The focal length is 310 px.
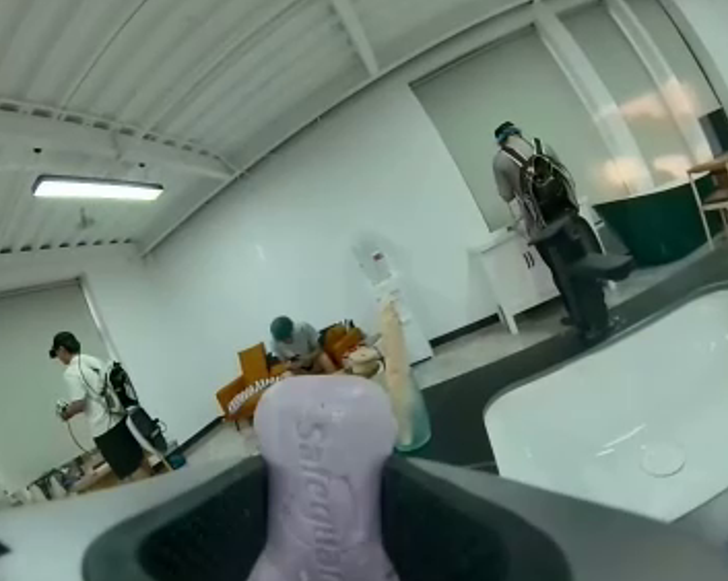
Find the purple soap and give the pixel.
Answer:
(324,495)

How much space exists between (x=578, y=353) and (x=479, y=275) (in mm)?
2502

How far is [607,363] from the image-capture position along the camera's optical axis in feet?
1.160

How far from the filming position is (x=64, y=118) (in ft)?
4.378

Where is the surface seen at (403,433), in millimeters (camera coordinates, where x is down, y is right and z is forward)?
(174, 51, 358)

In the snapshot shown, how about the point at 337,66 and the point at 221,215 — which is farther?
the point at 221,215

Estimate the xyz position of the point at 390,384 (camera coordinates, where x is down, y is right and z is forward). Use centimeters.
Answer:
(11.4, 3.4, 37.0)

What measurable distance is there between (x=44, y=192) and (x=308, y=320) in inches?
101.42

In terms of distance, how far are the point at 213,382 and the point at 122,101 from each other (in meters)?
3.302

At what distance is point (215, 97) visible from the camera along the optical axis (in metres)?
2.094

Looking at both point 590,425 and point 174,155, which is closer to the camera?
point 590,425

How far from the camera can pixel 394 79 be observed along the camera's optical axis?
2.732 metres

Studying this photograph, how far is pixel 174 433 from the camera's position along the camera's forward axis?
3.016 m

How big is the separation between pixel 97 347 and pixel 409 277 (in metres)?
3.491

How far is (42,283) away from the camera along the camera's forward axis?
2.256 meters

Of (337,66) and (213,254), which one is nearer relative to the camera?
(337,66)

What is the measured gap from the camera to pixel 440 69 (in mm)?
2652

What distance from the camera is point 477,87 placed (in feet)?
8.556
